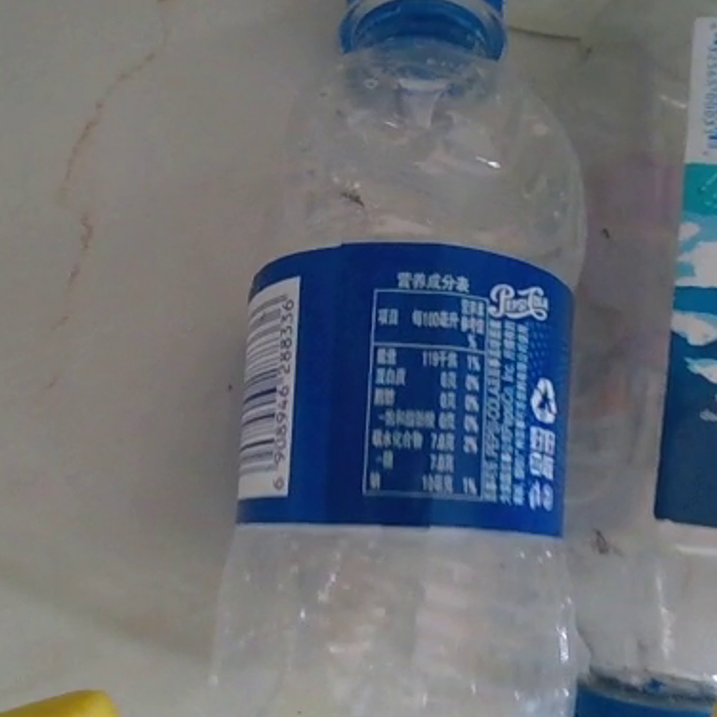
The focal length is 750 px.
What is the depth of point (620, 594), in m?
0.127
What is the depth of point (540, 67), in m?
0.177
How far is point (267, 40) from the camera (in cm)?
15.8
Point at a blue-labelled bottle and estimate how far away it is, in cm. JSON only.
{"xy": [393, 672], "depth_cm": 10.7}
